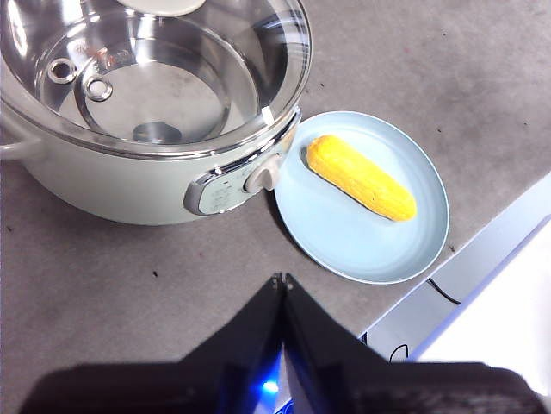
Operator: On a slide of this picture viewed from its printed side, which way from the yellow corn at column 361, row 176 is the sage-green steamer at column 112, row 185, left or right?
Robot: Left.
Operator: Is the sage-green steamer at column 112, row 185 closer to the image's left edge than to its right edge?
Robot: Yes.
